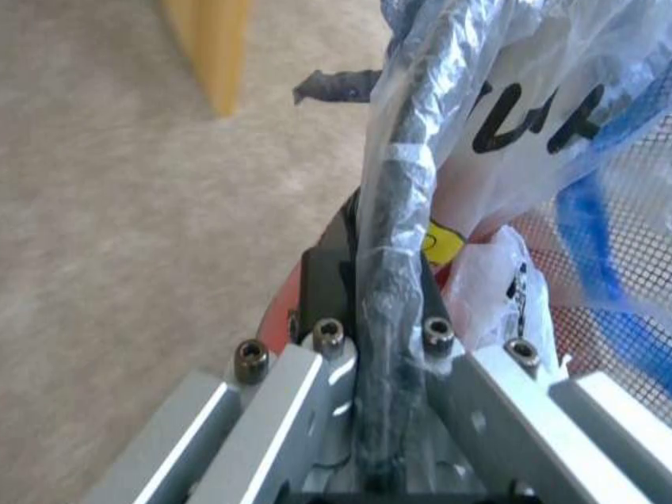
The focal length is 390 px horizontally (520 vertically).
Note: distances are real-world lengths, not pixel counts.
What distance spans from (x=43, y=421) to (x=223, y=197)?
11.58 inches

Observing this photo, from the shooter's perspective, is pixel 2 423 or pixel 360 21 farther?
pixel 360 21

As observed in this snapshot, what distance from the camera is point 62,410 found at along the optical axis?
0.354 metres

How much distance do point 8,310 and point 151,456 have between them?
0.405 m

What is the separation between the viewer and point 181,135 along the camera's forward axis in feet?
1.819

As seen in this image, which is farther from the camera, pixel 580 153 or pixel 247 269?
pixel 247 269

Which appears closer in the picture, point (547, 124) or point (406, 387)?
point (406, 387)

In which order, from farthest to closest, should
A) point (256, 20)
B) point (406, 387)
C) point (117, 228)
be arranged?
point (256, 20) → point (117, 228) → point (406, 387)

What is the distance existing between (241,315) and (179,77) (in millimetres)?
301

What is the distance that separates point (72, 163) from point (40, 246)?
9.0 cm

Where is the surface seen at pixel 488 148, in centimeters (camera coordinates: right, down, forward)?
(5.9, -3.0, 15.1)

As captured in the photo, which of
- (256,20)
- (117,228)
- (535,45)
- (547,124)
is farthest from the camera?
(256,20)

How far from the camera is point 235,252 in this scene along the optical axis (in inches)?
21.02

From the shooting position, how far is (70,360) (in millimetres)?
371

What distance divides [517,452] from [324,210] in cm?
55.4

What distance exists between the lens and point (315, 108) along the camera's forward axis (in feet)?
2.266

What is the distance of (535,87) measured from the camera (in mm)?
136

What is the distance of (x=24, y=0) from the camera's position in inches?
19.96

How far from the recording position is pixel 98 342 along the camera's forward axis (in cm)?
38.8

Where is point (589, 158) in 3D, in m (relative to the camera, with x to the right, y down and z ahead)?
(0.113, -0.031, 0.175)

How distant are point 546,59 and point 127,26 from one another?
619 mm

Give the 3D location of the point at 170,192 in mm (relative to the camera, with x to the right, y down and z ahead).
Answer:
(-225, -61, 518)

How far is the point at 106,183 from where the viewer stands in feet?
1.502
